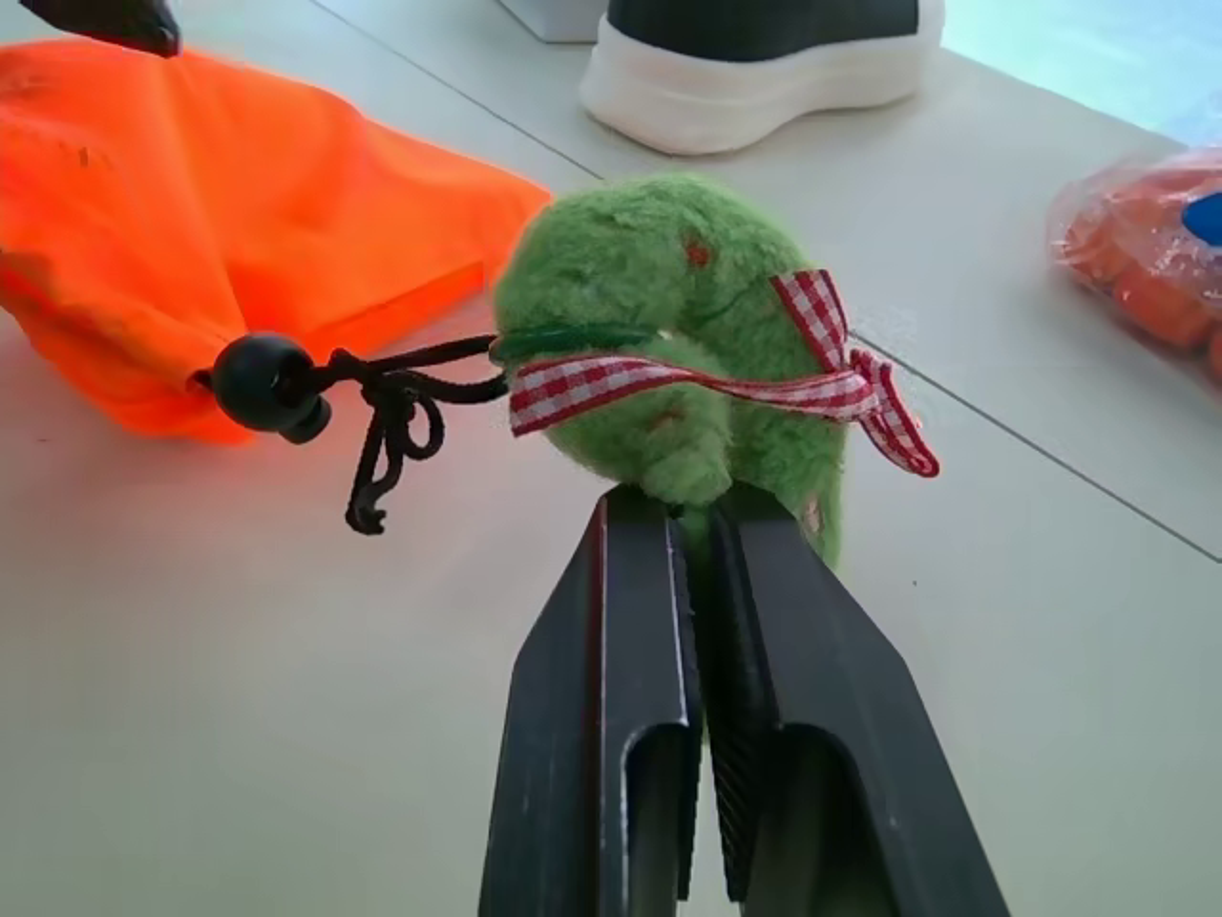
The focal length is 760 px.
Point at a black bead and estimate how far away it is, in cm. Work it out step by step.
Location: (256, 367)
Edges: (228, 346), (317, 435)
Size in the image = sqrt((317 - 228)**2 + (435 - 346)**2) = 126 px
True size ~ 2.1 cm
Distance from the camera = focal length * true size / size in the image = 760 * 2.1 / 126 = 12.7 cm
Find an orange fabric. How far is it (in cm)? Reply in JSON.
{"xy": [197, 201], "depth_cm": 18.9}
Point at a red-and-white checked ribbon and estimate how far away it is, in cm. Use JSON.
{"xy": [548, 390], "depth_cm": 9.1}
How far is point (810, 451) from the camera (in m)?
0.100
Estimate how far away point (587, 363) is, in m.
0.090
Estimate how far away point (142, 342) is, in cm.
15.3
